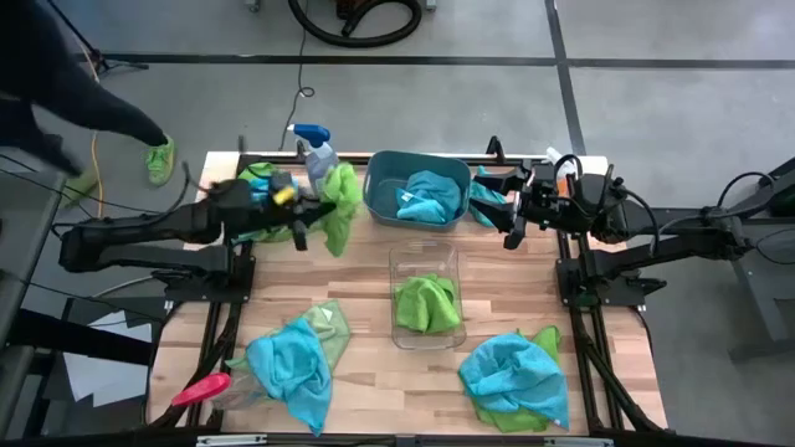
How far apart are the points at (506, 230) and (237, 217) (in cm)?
46.7
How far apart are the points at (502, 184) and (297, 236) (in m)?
0.383
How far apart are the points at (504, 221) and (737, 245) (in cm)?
41.9
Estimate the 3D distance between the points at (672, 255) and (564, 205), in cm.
30.9
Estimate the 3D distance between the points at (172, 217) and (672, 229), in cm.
88.7
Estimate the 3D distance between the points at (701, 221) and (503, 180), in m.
0.340
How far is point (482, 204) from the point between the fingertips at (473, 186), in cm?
4.2
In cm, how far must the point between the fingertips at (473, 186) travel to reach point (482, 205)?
4.3
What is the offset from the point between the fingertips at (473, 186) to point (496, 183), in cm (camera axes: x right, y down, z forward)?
4.4, -0.8, 1.8
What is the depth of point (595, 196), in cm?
59.7
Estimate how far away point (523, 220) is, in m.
0.636
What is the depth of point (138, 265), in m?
0.822
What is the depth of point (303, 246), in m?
0.728
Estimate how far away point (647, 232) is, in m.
0.696
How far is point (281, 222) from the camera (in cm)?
75.8
